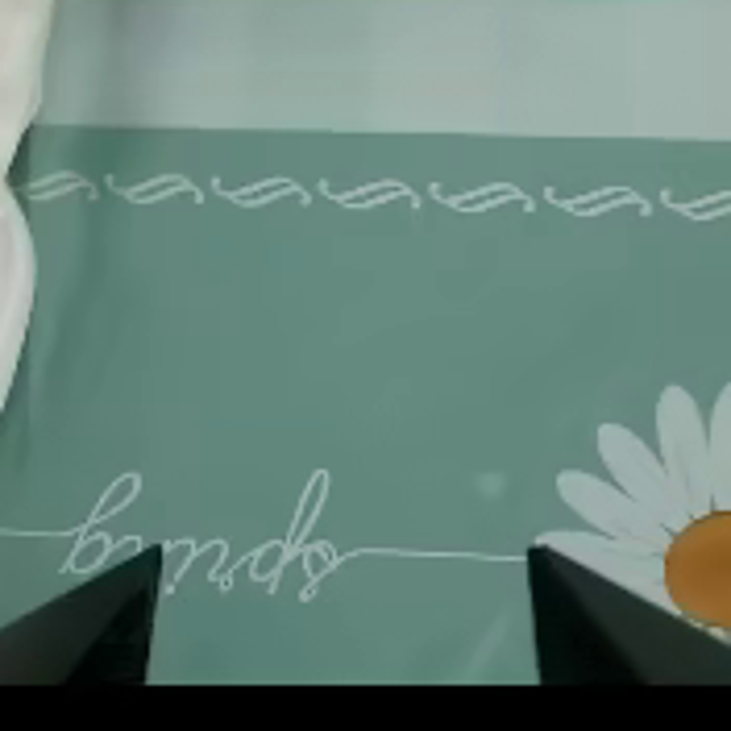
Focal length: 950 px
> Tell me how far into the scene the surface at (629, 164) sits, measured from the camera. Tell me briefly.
Somewhere near 30.5 centimeters.
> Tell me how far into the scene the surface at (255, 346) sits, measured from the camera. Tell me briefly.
Somewhere near 32.3 centimeters.
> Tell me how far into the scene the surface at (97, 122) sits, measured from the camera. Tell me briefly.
Somewhere near 32.3 centimeters.
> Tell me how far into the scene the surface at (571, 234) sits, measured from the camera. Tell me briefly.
Somewhere near 30.9 centimeters.
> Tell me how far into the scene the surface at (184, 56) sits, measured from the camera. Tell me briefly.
Somewhere near 31.8 centimeters.
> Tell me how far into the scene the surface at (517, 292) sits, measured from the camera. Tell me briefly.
Somewhere near 31.2 centimeters.
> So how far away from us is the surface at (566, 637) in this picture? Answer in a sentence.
I'd say 17.4 centimeters.
